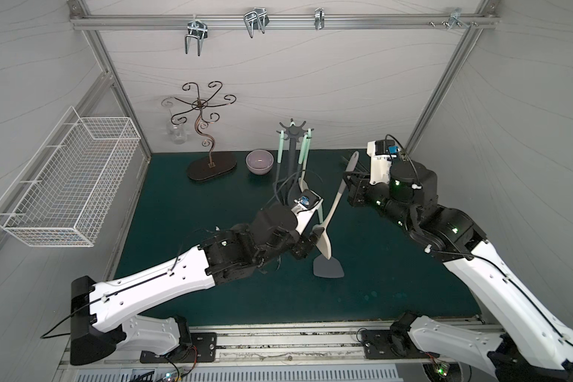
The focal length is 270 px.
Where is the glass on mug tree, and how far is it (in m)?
(176, 130), 1.014 m
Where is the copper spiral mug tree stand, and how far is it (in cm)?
(209, 169), 114.8 cm
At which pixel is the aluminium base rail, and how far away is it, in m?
(258, 344), 0.761 m
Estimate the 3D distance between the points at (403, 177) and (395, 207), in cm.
7.7
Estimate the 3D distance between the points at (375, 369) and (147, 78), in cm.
116.4
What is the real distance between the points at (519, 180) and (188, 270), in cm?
86.2
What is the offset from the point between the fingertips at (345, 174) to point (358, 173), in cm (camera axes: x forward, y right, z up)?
-7.0, 0.7, 0.0
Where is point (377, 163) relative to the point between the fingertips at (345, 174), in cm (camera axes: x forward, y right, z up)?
-10.2, 3.7, 2.2
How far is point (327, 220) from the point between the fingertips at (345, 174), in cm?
13.8
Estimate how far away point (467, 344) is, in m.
0.521
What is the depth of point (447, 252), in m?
0.434
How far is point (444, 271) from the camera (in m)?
0.457
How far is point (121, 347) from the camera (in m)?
0.475
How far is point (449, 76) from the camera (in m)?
0.967
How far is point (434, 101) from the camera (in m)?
1.046
